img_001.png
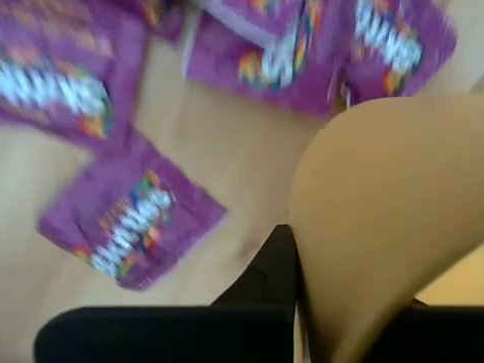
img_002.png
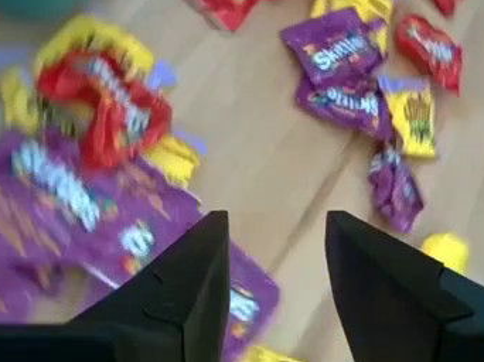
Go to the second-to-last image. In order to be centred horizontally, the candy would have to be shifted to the right.
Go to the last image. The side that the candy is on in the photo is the right.
